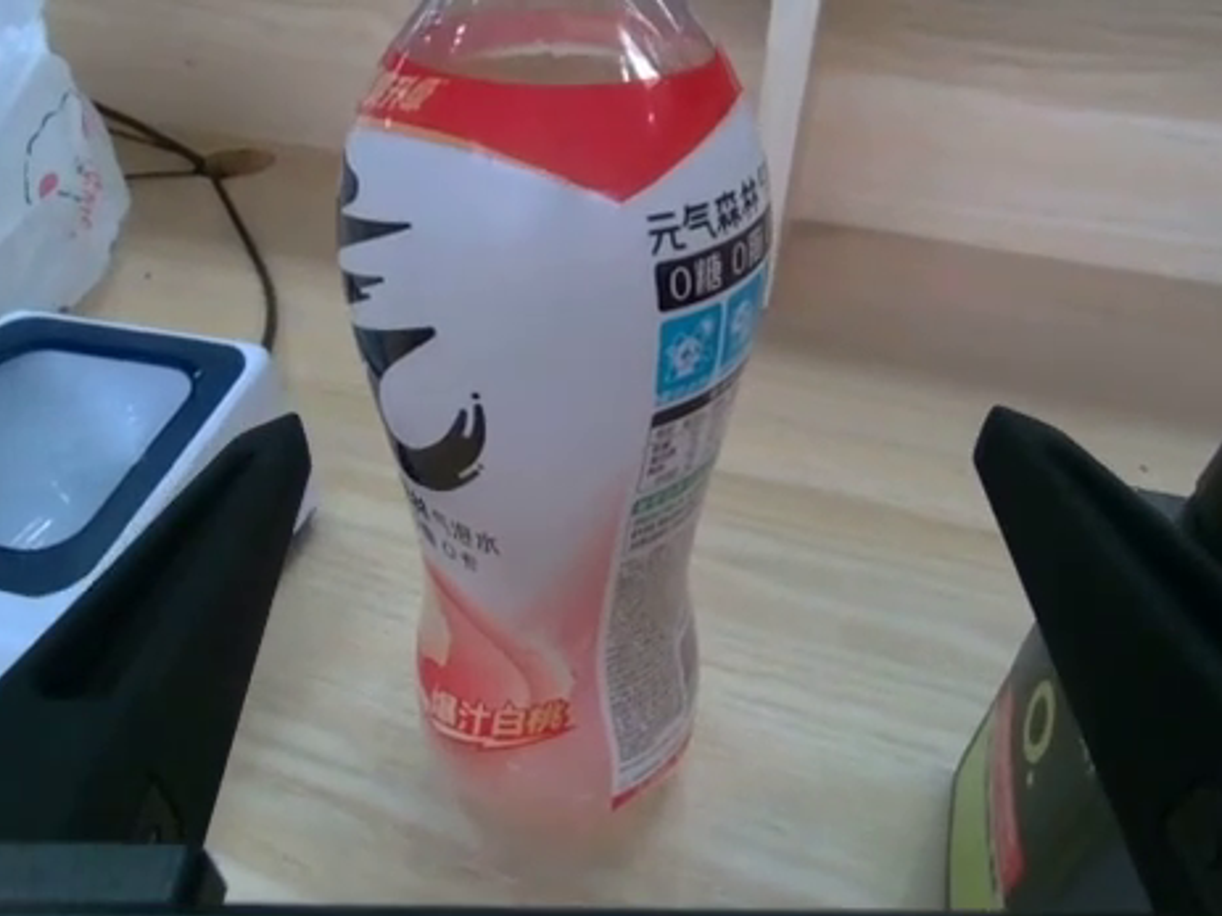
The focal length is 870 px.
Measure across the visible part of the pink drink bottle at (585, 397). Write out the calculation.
True size ≈ 5.5 cm
Endpoints: (365, 362), (728, 420)
Size in the image = √((728 − 365)² + (420 − 362)²) = 368 px
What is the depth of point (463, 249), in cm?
10.5
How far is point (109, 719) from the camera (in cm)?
7.3
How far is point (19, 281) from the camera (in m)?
0.345
